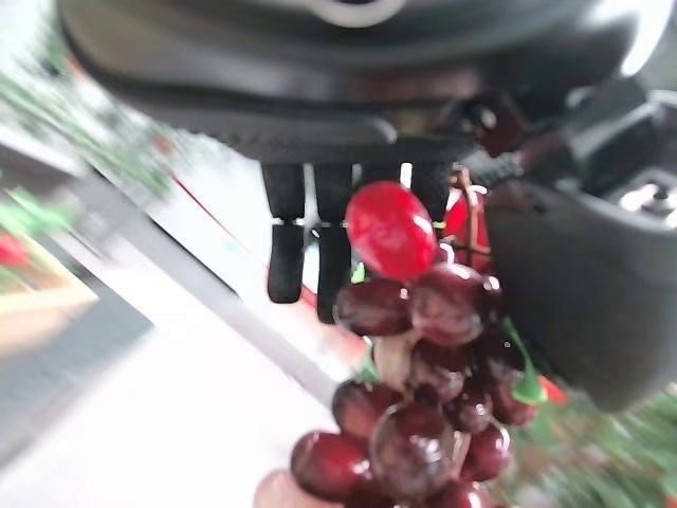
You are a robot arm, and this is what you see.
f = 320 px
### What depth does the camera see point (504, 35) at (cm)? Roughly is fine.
Approximately 5 centimeters.

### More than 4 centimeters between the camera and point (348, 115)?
Yes.

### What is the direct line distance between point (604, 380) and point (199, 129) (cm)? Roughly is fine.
Estimated: 10 centimeters.

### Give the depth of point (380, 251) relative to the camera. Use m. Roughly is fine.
About 0.09 meters from the camera.

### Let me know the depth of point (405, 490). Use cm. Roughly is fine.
Looks like 8 centimeters.

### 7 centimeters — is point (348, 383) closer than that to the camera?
No.

